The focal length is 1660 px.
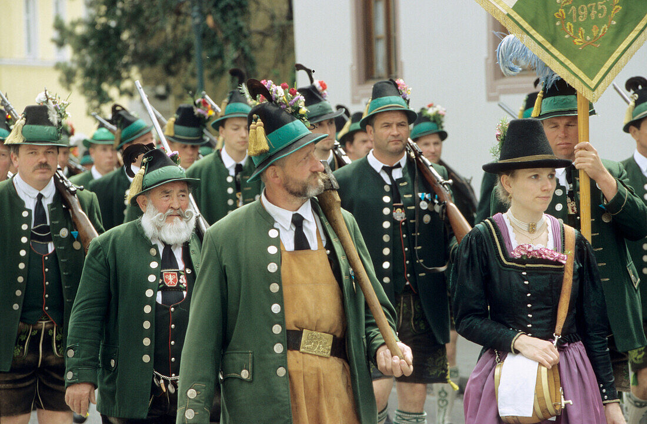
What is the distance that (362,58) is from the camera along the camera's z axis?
30656mm

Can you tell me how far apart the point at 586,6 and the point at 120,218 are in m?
8.51

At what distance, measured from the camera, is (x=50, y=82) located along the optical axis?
5922 cm

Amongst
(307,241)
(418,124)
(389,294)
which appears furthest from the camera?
(418,124)

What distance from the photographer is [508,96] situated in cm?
2512

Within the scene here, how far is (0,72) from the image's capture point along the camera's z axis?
56.5 meters

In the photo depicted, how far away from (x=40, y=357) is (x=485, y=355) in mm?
4276

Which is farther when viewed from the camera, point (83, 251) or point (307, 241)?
point (83, 251)

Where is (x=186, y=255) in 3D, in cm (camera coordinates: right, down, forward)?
(-85, 27, 1025)

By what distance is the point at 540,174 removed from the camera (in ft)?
27.3

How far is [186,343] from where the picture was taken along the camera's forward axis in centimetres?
746

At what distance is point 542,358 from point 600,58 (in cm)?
219

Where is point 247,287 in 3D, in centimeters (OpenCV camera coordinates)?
(-35, 34, 755)

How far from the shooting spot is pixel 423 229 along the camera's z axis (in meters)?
12.3

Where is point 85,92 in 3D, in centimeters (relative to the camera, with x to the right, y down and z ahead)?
(-646, -325, 4494)

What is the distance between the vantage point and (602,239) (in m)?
10.3

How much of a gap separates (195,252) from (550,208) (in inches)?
88.2

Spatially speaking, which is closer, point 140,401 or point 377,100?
point 140,401

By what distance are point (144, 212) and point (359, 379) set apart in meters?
3.48

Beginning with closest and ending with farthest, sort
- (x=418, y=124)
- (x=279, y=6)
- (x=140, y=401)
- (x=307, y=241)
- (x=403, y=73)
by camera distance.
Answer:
(x=307, y=241)
(x=140, y=401)
(x=418, y=124)
(x=403, y=73)
(x=279, y=6)

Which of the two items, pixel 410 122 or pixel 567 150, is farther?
pixel 410 122

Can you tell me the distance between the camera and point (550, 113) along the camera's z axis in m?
10.5

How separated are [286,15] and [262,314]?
113 ft
